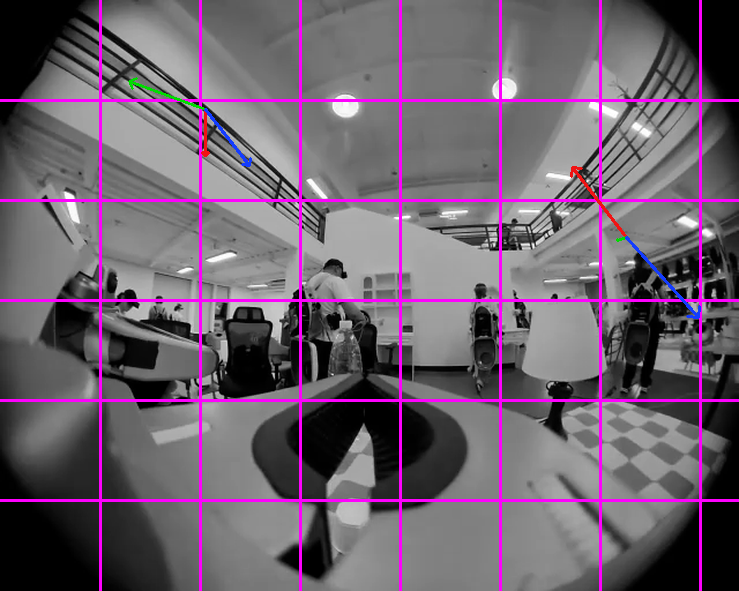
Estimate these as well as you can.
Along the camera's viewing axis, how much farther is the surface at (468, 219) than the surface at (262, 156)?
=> The surface at (468, 219) sits 14.0 feet further back.
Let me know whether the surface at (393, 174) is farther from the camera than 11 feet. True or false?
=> true
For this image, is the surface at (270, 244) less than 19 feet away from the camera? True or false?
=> true
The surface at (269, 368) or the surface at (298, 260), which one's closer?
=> The surface at (269, 368) sits closer.
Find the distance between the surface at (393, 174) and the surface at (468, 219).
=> Straight line: 12.5 feet.
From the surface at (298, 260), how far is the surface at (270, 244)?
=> ~2.7 feet
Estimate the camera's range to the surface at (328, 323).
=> Around 4.2 feet.
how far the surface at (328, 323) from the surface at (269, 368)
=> Close to 2.9 feet.
